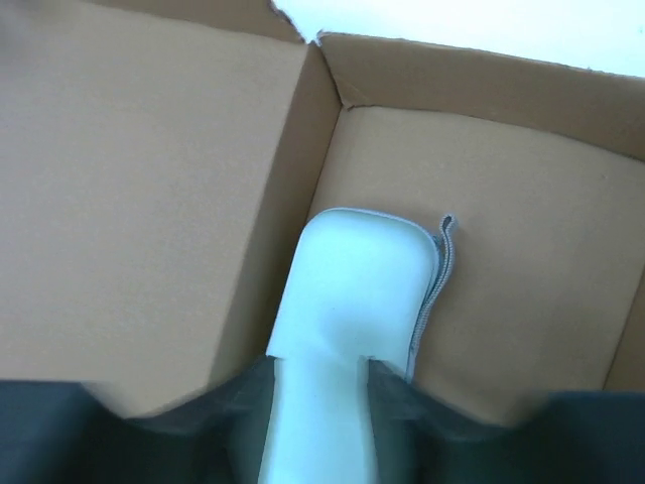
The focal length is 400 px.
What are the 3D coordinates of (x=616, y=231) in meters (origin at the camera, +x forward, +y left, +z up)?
(0.189, -0.142, 0.004)

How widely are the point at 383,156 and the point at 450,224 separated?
0.05 m

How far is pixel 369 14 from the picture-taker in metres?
0.20

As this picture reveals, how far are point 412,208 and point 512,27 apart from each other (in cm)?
9.7

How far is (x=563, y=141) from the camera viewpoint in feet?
0.62

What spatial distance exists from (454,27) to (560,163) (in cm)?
8.3

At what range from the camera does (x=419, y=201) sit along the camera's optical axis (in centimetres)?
21.1

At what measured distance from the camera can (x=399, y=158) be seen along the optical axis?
208 mm

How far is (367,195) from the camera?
0.22 meters

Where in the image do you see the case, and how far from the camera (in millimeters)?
(323, 368), 163 millimeters

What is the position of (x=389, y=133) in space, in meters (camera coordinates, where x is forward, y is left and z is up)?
(0.207, -0.036, 0.056)

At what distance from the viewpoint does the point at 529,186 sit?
7.66 inches

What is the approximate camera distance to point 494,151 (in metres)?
0.20

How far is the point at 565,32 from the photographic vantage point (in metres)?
0.18

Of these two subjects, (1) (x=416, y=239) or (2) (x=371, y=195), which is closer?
(1) (x=416, y=239)

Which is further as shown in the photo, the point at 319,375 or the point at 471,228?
the point at 471,228

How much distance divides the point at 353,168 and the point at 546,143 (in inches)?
3.74
